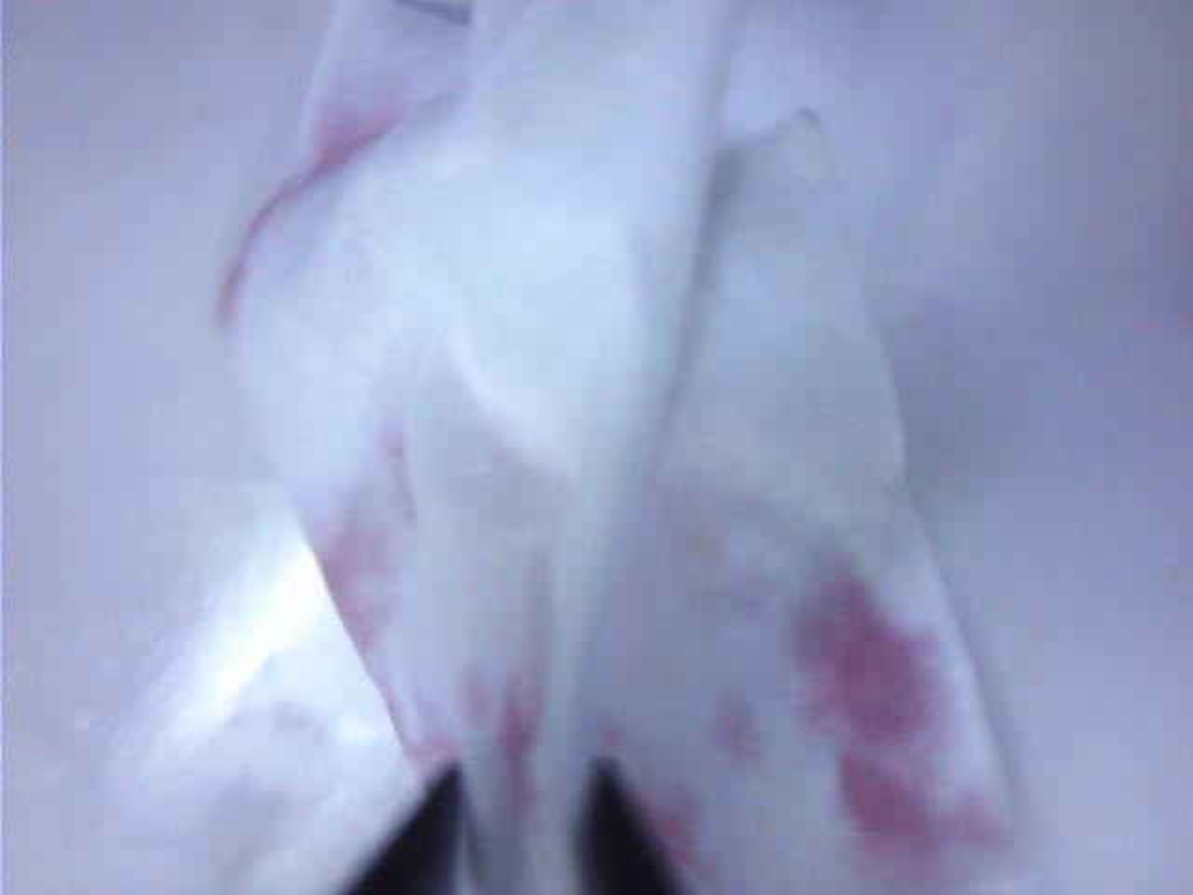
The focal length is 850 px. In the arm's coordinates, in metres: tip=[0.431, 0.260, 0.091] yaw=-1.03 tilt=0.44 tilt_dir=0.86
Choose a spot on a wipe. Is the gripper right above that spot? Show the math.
Wipe: at (616, 467)
Where the gripper would land: (606, 616)
Offset right in the image: about 0.001 m
Offset up in the image: about 0.026 m
Image right, in the arm's axes = (cos(yaw), sin(yaw)) = (cos(-1.03), sin(-1.03)) = (0.515, -0.857)
Image up, in the arm's axes = (-sin(yaw), cos(yaw)) = (0.857, 0.515)
Move = offset right * image right + offset up * image up = 0.001 * (0.515, -0.857) + 0.026 * (0.857, 0.515) = (0.023, 0.013) m
New position = tip + move = (0.431, 0.260) + (0.023, 0.013) = (0.454, 0.273) m
Length of the move = sqrt(0.023^2 + 0.013^2) = 0.026 m
Lined up (within 0.02 m)? 0.026 >= 0.02, so no
